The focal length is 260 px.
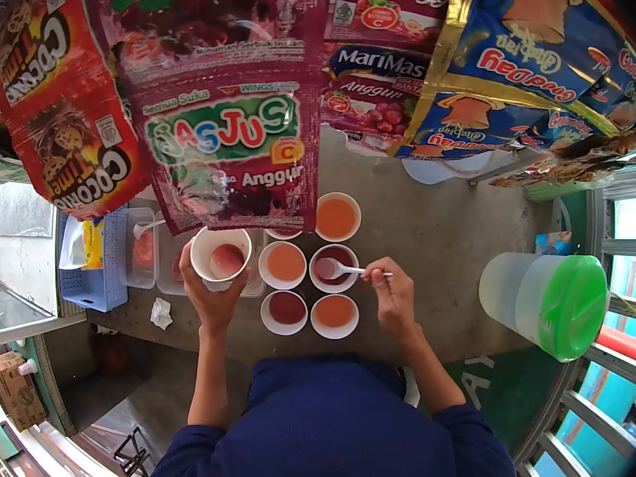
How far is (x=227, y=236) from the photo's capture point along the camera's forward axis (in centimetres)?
34.0

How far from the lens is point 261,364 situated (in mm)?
462

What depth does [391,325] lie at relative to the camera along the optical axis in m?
0.317

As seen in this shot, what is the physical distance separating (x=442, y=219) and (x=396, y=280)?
0.746ft

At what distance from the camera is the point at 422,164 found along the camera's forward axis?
0.362 m

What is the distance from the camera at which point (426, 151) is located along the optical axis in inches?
7.55

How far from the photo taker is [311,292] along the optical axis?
39.3cm

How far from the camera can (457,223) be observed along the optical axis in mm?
470

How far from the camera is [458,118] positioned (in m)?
0.122

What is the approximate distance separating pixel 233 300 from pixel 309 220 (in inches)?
9.44

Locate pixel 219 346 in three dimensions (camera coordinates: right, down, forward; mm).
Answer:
(-135, 152, 321)

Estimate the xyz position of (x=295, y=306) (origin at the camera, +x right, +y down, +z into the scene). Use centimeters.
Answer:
(-4.4, 13.4, 49.9)

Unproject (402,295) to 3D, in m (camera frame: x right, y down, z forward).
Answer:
(0.111, 0.073, 0.320)

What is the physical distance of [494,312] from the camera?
0.417 metres

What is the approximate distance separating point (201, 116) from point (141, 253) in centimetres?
54.2
